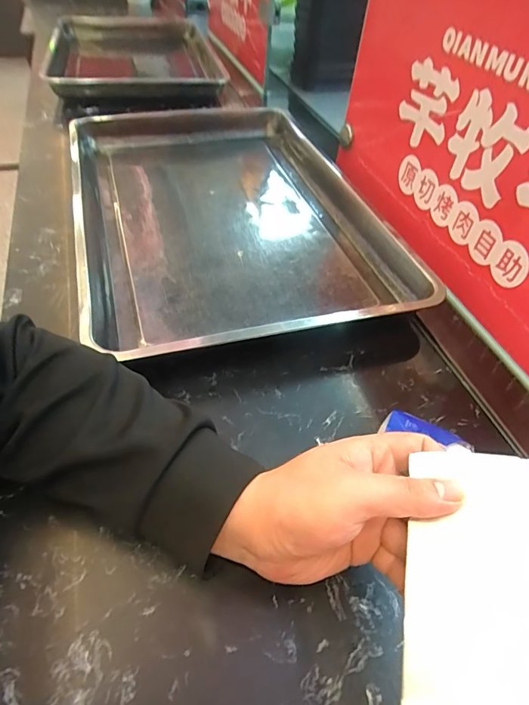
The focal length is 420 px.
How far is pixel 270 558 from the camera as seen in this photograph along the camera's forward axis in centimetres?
25.5

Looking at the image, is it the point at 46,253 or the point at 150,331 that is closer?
the point at 150,331

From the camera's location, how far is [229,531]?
10.29 inches

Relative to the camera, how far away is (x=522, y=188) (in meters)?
0.398

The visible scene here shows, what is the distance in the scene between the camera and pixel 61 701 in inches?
9.89

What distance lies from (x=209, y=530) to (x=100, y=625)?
0.097 m

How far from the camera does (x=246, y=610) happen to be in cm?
29.1

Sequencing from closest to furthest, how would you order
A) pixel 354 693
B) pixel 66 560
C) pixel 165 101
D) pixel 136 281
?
pixel 354 693 < pixel 66 560 < pixel 136 281 < pixel 165 101

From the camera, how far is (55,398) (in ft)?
0.944

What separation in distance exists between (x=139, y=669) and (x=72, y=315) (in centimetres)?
34.1

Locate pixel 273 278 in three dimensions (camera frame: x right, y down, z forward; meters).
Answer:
(0.011, -0.092, 0.526)

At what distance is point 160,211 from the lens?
1.950 feet

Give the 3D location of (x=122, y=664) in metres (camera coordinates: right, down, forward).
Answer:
(-0.089, 0.196, 0.266)

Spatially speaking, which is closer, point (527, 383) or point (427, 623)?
point (427, 623)

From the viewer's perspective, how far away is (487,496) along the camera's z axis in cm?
24.4

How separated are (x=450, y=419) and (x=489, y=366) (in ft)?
0.370

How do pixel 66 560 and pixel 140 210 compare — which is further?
pixel 140 210

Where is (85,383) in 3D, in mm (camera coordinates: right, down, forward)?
(-125, 21, 295)

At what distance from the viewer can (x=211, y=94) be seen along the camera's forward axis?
0.773 metres

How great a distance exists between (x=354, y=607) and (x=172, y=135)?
0.716m

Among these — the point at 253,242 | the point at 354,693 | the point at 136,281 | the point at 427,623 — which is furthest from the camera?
the point at 253,242

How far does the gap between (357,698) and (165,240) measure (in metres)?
0.513
